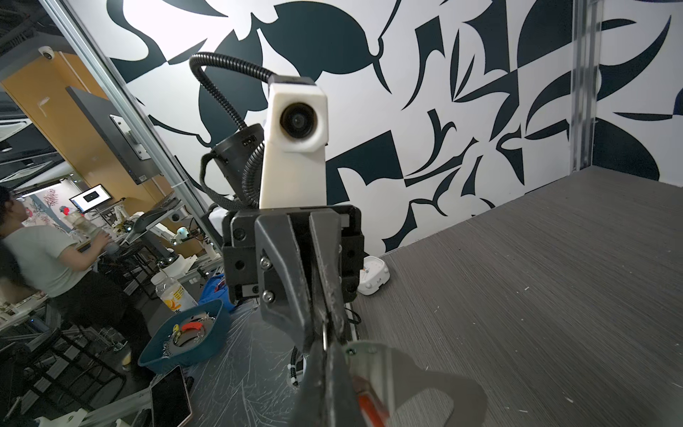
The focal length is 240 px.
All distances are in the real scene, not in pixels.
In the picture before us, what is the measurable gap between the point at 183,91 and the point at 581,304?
0.870 metres

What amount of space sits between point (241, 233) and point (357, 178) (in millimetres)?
546

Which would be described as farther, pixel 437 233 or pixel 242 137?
pixel 437 233

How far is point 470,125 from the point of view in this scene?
0.635m

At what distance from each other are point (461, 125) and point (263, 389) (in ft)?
2.496

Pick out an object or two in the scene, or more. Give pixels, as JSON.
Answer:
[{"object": "red-tagged key", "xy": [369, 406]}, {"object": "keyring", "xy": [406, 372]}]

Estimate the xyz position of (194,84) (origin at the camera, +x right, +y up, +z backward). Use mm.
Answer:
(-303, 286, -554)

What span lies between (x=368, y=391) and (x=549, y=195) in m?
0.767

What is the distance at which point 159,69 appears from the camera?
0.540 m

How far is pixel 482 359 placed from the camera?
0.388 m

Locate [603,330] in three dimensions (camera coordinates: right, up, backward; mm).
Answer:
(412, -157, -354)

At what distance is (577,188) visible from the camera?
0.589 meters

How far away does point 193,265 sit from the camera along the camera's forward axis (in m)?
1.201

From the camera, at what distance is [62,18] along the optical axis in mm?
479

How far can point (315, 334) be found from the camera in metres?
0.096

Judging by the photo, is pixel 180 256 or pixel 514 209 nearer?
pixel 514 209

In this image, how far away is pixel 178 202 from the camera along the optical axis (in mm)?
736

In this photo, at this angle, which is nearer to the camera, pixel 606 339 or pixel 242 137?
pixel 242 137
